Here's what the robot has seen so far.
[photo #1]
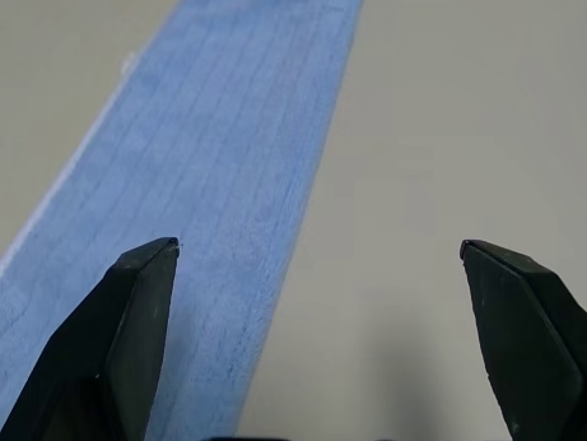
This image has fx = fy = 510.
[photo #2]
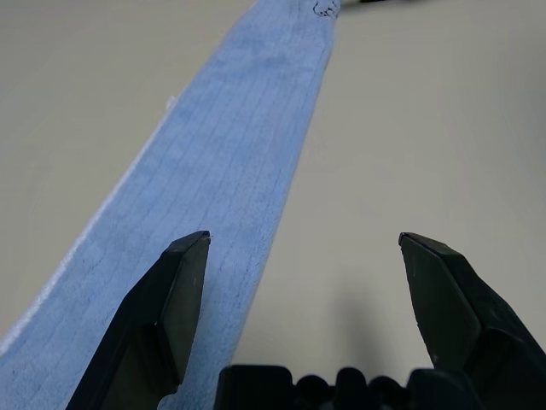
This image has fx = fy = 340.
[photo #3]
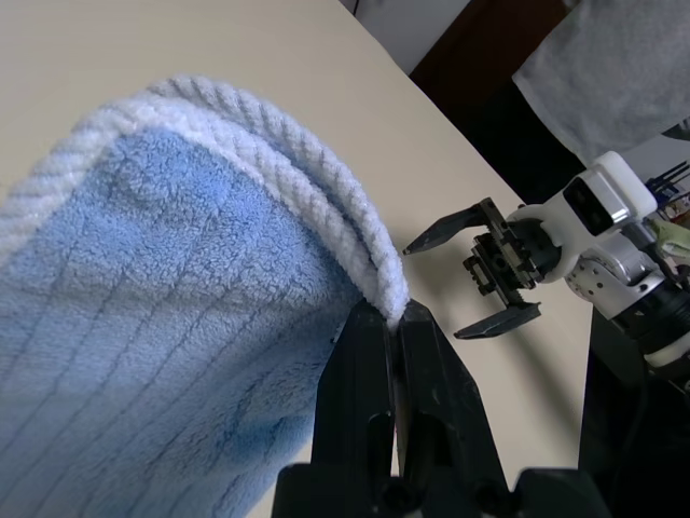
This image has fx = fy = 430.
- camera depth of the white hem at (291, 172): 11.6 centimetres
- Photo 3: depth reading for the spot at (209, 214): 11.3 centimetres
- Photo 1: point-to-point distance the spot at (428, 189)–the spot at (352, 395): 9.4 centimetres
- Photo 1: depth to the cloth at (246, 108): 25.3 centimetres
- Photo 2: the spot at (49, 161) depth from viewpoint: 28.0 centimetres
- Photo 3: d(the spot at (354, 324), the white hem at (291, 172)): 4.6 centimetres
